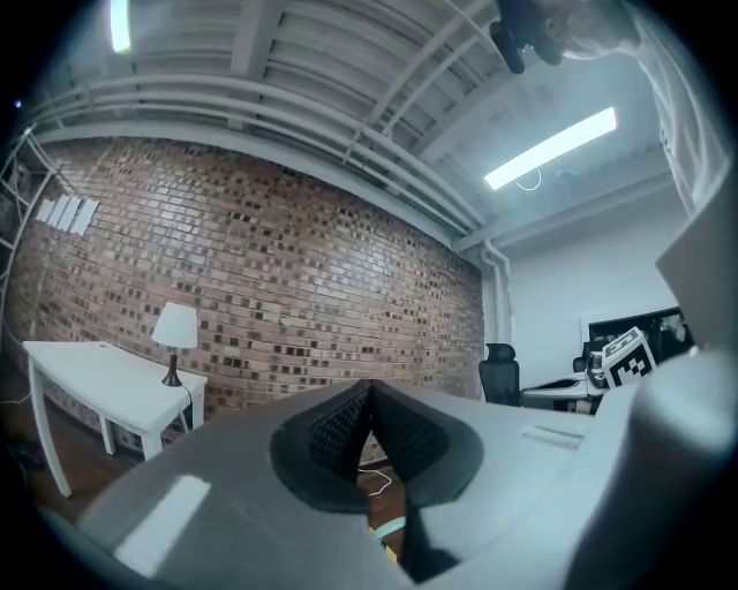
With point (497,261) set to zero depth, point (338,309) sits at -3 feet.
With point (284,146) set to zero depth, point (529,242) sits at 2 feet.
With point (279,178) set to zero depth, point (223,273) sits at -1 foot.
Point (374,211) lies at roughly 5 feet from the camera.
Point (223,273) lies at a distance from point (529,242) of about 11 feet.
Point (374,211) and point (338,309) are 3 feet apart.
